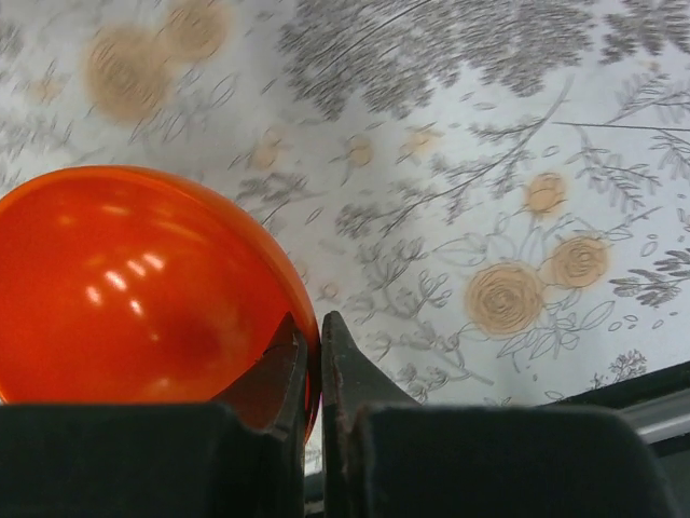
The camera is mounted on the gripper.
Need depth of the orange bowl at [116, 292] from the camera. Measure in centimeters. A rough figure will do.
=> 16 cm
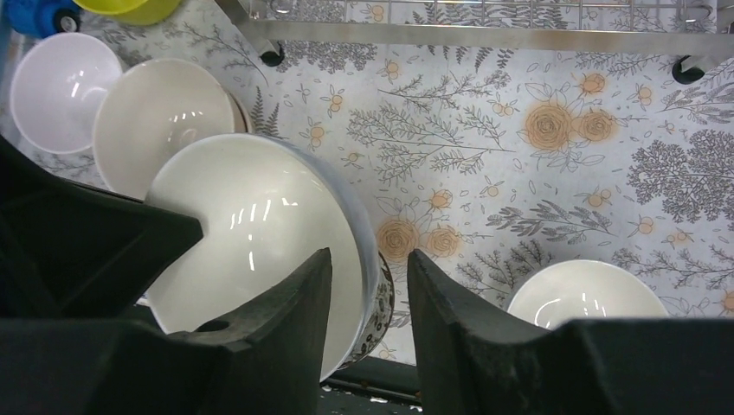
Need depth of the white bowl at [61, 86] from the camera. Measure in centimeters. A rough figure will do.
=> 36 cm
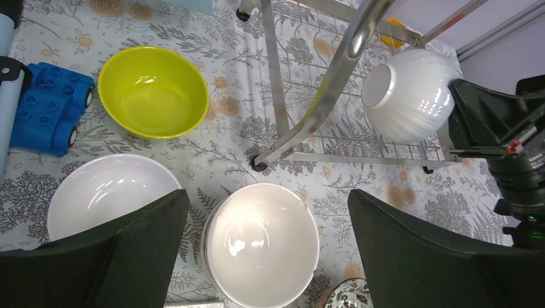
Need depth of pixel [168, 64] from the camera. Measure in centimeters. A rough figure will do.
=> 33 cm
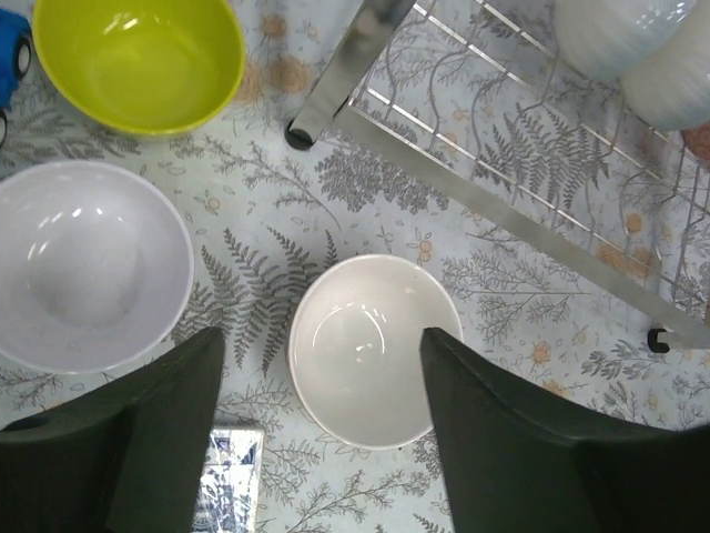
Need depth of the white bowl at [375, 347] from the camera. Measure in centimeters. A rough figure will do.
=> 34 cm
